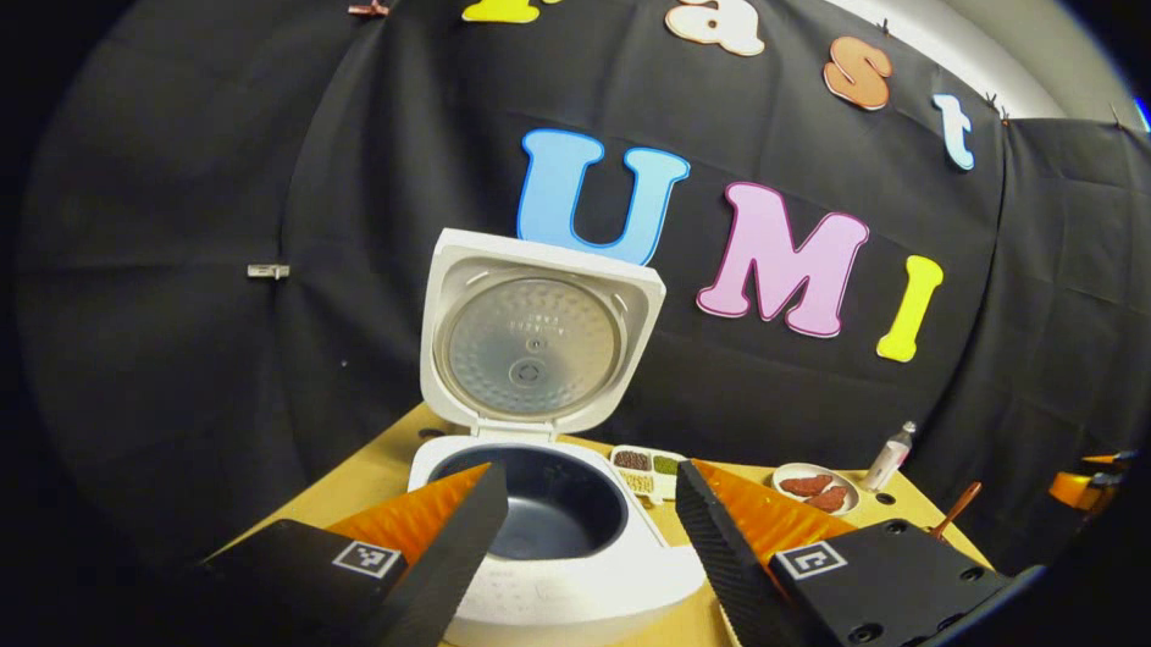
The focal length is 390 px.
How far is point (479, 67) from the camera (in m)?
0.672
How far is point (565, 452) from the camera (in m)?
0.428
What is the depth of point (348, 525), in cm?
8.2
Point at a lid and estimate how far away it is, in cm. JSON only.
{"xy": [538, 309], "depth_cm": 36.7}
